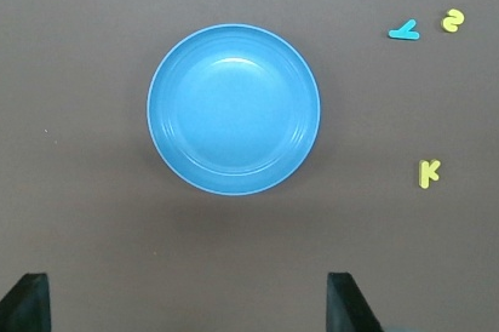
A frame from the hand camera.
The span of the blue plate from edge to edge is 19.8 cm.
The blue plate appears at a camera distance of 55.3 cm.
